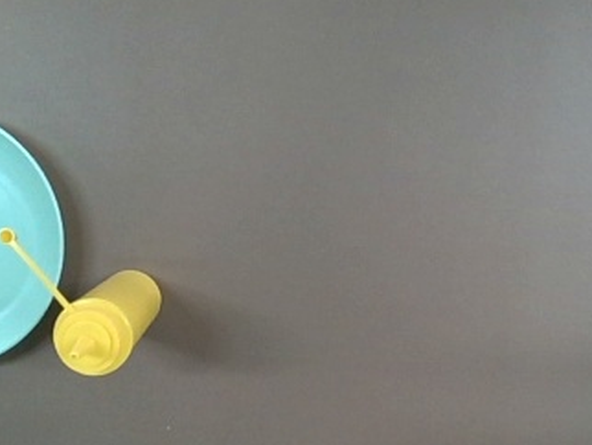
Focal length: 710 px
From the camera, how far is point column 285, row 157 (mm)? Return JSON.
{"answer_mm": 554}
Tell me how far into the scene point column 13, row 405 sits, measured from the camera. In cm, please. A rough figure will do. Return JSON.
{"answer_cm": 56}
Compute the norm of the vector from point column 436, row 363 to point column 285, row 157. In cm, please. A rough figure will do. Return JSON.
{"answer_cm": 20}
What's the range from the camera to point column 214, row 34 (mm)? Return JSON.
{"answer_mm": 549}
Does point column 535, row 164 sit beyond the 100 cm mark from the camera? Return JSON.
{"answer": false}
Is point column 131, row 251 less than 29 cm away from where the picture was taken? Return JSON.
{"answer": false}
